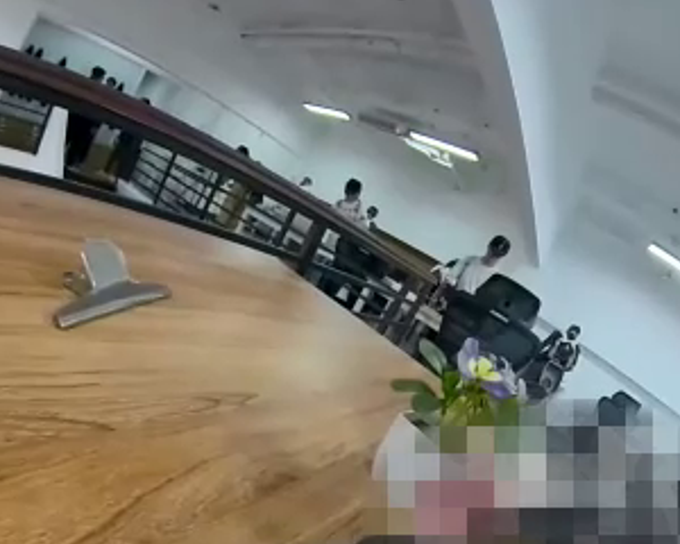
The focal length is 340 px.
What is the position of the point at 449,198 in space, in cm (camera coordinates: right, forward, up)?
(158.9, 505.3, 113.7)

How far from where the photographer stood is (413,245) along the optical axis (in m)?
5.142

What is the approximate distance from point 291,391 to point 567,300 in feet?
15.812

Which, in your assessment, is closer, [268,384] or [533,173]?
[268,384]

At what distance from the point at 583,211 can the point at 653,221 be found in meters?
0.954

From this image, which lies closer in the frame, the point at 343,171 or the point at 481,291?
the point at 481,291

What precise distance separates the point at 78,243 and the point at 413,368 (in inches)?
24.22

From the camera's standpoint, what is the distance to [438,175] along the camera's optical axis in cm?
516.6

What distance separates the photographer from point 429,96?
14.367 ft

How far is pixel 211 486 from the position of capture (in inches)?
6.58

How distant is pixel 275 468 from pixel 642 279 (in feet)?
17.294

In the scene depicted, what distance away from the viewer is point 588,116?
2853 mm

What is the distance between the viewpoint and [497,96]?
6.038ft

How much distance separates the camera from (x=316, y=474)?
0.221 m

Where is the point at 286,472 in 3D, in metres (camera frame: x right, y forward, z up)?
(-0.040, 0.209, -0.136)

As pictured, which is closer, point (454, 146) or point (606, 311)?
point (606, 311)

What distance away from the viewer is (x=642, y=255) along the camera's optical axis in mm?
3682

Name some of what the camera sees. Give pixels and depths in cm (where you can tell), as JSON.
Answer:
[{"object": "metal binder clip", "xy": [109, 284], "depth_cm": 31.7}, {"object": "plant", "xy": [463, 388]}]
